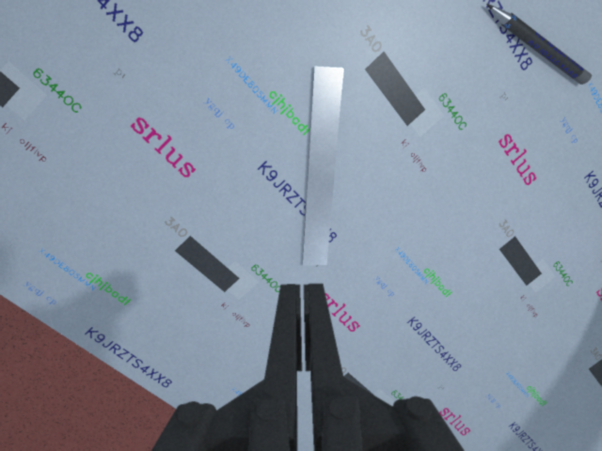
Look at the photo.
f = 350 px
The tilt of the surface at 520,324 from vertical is 90 degrees.
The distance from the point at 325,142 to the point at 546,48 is 0.212 m.
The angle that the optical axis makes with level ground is 70 degrees.
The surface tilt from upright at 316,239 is 90 degrees.
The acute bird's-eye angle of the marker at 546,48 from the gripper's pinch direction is 29 degrees.
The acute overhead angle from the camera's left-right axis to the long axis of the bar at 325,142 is 87 degrees.
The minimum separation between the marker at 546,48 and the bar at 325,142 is 0.133 m.
